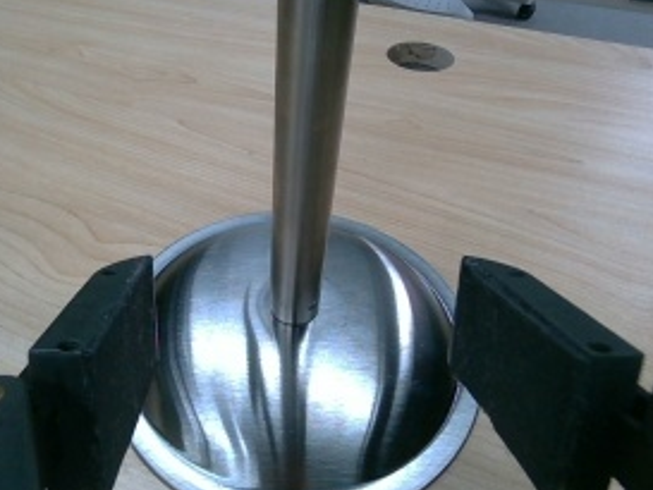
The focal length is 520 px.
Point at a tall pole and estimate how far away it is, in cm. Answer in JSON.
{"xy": [312, 87], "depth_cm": 12.6}
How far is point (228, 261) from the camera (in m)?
0.230
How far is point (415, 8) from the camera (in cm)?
169.8
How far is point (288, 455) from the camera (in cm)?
17.1
